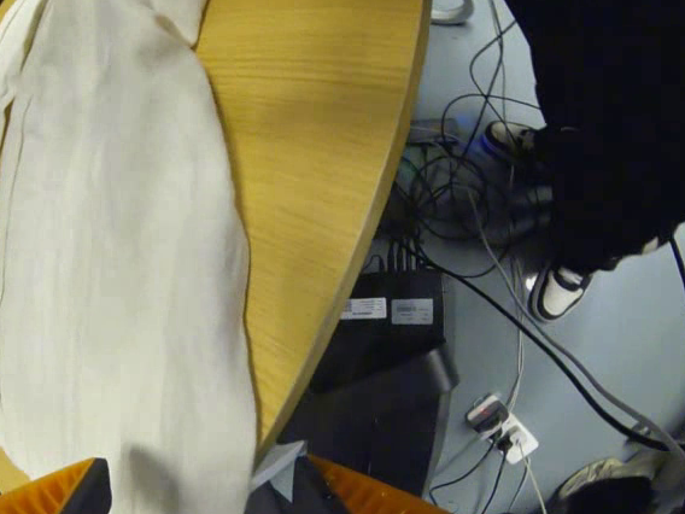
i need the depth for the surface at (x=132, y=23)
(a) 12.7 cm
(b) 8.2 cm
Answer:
a
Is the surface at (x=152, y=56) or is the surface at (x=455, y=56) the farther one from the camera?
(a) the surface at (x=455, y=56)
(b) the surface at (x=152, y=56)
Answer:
a
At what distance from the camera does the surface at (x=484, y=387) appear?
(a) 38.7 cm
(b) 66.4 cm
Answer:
b
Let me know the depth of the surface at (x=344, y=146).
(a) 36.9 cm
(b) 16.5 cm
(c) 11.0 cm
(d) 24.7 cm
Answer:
c
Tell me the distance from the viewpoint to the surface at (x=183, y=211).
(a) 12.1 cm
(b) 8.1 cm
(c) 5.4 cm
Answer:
a
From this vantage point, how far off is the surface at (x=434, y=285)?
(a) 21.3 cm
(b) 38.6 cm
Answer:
b
